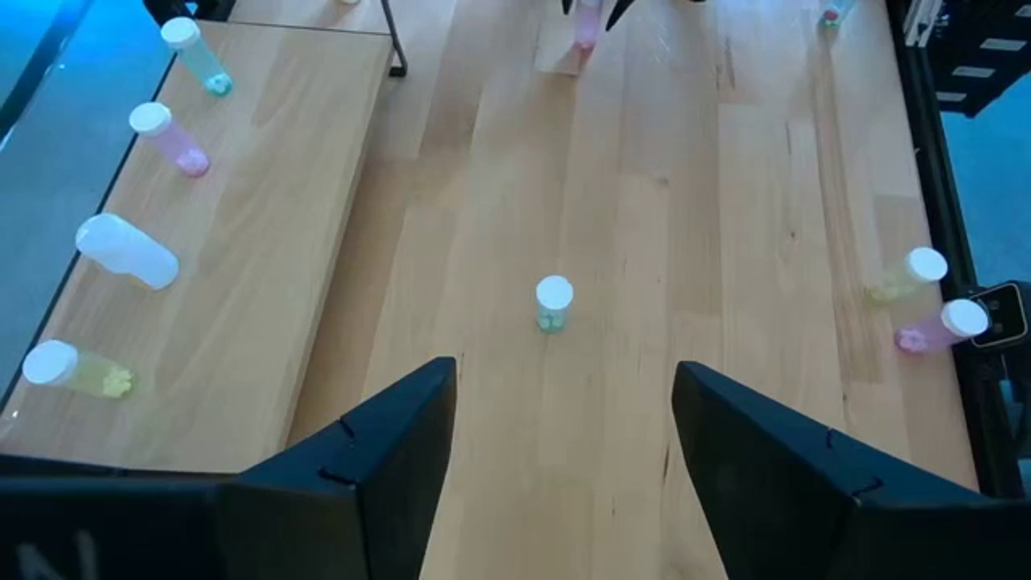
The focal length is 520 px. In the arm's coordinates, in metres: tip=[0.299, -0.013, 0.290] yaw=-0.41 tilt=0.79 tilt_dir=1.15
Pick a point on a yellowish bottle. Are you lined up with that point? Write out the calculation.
Yellowish bottle: at (58, 364)
Where the gripper would land if it went straight down: (530, 495)
Error right in the picture ≈ -0.286 m
Error up in the picture ≈ 0.064 m
Picture right, in the arm's axes = (cos(yaw), sin(yaw)) = (cos(-0.41), sin(-0.41)) = (0.917, -0.399)
Picture up, in the arm's axes = (-sin(yaw), cos(yaw)) = (0.399, 0.917)
Move = error right × picture right + error up × picture up = -0.286 × (0.917, -0.399) + 0.064 × (0.399, 0.917) = (-0.237, 0.173) m
Target = tip + move = (0.299, -0.013) + (-0.237, 0.173) = (0.062, 0.160) m
Distance to move = √((-0.237)² + 0.173²) = 0.293 m
Lined up (within 0.02 m)? 0.293 ≥ 0.02, so no
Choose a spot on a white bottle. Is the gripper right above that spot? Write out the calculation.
White bottle: at (113, 242)
Where the gripper would land if it went straight down: (530, 495)
Error right in the picture ≈ -0.280 m
Error up in the picture ≈ 0.148 m
Picture right, in the arm's axes = (cos(yaw), sin(yaw)) = (cos(-0.41), sin(-0.41)) = (0.917, -0.399)
Picture up, in the arm's axes = (-sin(yaw), cos(yaw)) = (0.399, 0.917)
Move = error right × picture right + error up × picture up = -0.280 × (0.917, -0.399) + 0.148 × (0.399, 0.917) = (-0.198, 0.247) m
Target = tip + move = (0.299, -0.013) + (-0.198, 0.247) = (0.101, 0.234) m
Distance to move = √((-0.198)² + 0.247²) = 0.317 m
Lined up (within 0.02 m)? 0.317 ≥ 0.02, so no
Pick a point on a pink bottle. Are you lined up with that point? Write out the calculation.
Pink bottle: at (152, 121)
Where the gripper would land if it went straight down: (530, 495)
Error right in the picture ≈ -0.273 m
Error up in the picture ≈ 0.240 m
Picture right, in the arm's axes = (cos(yaw), sin(yaw)) = (cos(-0.41), sin(-0.41)) = (0.917, -0.399)
Picture up, in the arm's axes = (-sin(yaw), cos(yaw)) = (0.399, 0.917)
Move = error right × picture right + error up × picture up = -0.273 × (0.917, -0.399) + 0.240 × (0.399, 0.917) = (-0.155, 0.329) m
Target = tip + move = (0.299, -0.013) + (-0.155, 0.329) = (0.144, 0.316) m
Distance to move = √((-0.155)² + 0.329²) = 0.364 m
Lined up (within 0.02 m)? 0.364 ≥ 0.02, so no
